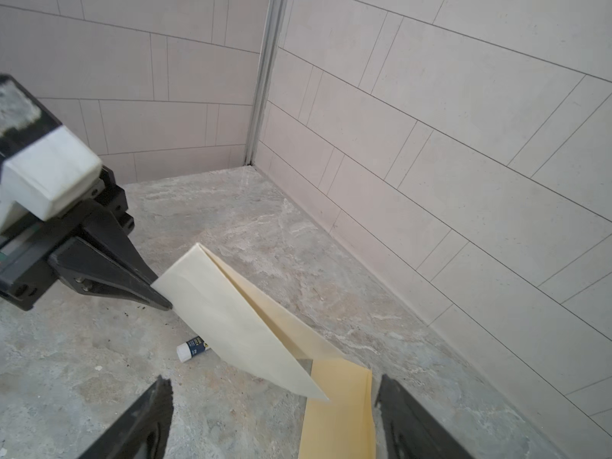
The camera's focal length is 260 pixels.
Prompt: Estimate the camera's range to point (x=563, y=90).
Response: Approx. 44.5 centimeters

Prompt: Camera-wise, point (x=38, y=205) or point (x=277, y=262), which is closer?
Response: Point (x=38, y=205)

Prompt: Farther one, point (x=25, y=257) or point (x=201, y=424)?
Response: Point (x=201, y=424)

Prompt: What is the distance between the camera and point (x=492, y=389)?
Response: Approx. 55.8 centimeters

